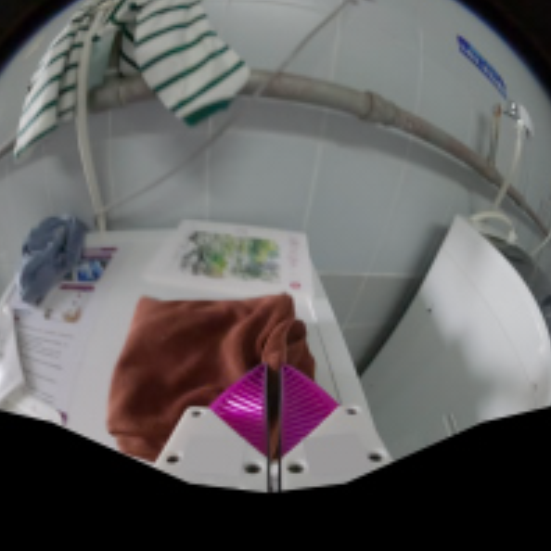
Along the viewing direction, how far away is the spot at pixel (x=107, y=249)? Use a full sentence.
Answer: Along the camera's viewing axis, the spot at pixel (x=107, y=249) is 360 millimeters out.
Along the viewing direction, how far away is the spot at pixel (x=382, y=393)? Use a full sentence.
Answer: Along the camera's viewing axis, the spot at pixel (x=382, y=393) is 646 millimeters out.
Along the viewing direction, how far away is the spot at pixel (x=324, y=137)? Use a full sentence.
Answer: Along the camera's viewing axis, the spot at pixel (x=324, y=137) is 387 millimeters out.
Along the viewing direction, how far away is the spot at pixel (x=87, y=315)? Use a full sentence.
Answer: Along the camera's viewing axis, the spot at pixel (x=87, y=315) is 244 millimeters out.
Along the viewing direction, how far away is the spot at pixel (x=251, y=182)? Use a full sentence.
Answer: Along the camera's viewing axis, the spot at pixel (x=251, y=182) is 426 millimeters out.
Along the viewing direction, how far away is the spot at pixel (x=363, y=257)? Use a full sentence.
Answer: Along the camera's viewing axis, the spot at pixel (x=363, y=257) is 572 millimeters out.
